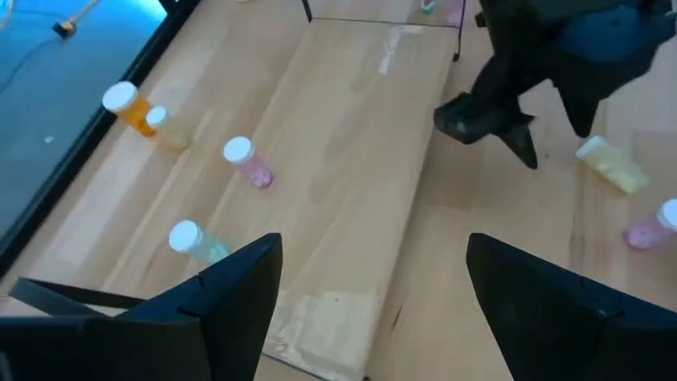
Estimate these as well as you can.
Give me the depth of the point at (x=352, y=311).
a. 431 mm b. 197 mm c. 292 mm d. 133 mm
Answer: c
Report the depth value at the point at (x=22, y=119).
a. 684 mm b. 1166 mm c. 1985 mm
Answer: c
Which of the two, the point at (x=32, y=28) or the point at (x=456, y=157), is further from the camera?
a. the point at (x=32, y=28) b. the point at (x=456, y=157)
Answer: a
Could you check which is nearer to the camera, the point at (x=306, y=68) or the point at (x=322, y=347)?
a. the point at (x=306, y=68) b. the point at (x=322, y=347)
Answer: b
How far off is the point at (x=66, y=245) from whoever took this picture?
a. 436 mm b. 752 mm
Answer: a
Measure how far the point at (x=22, y=119) and the point at (x=32, y=28) are from each other.
a. 514 mm b. 242 mm c. 1090 mm
Answer: c
how far apart the point at (x=352, y=311) and the point at (x=306, y=68)
a. 295 mm b. 639 mm c. 136 mm d. 1385 mm
Answer: a
